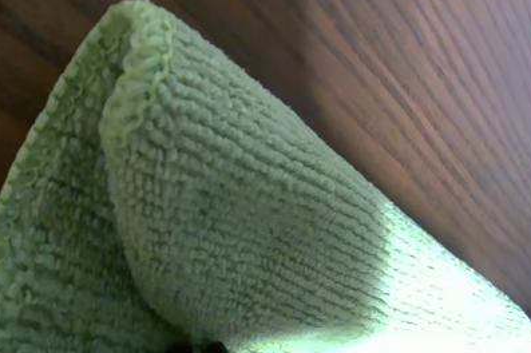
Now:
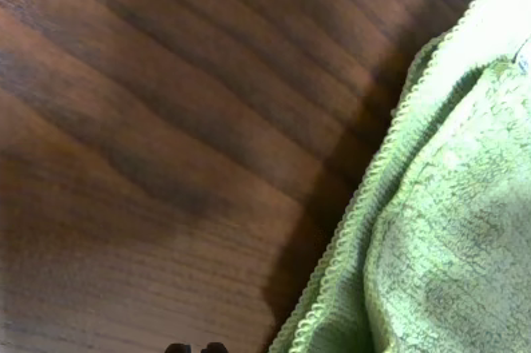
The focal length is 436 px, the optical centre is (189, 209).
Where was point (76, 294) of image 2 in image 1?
out of view
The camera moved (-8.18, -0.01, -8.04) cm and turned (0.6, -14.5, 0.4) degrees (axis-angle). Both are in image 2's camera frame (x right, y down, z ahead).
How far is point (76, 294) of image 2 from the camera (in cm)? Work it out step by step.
Match in image 1: out of view, so can't triangulate
Depth by eye ≈ 11.9 cm
